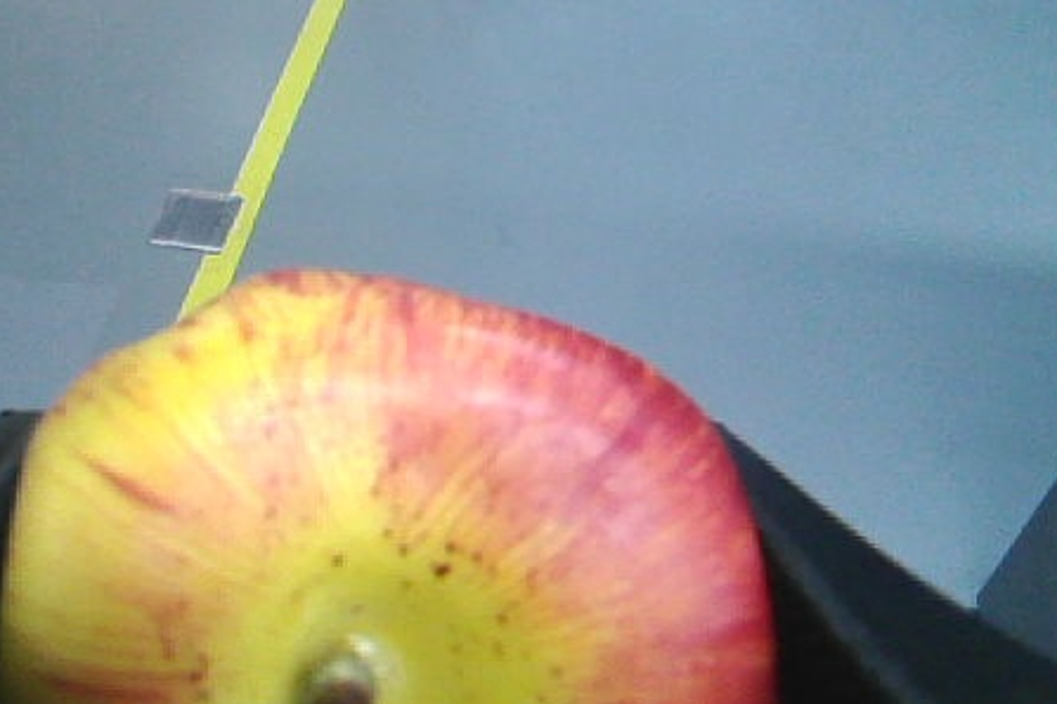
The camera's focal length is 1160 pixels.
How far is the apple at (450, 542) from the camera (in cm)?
9.2
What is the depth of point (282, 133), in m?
1.85
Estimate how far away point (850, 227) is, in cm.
161.0
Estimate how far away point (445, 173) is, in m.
1.76
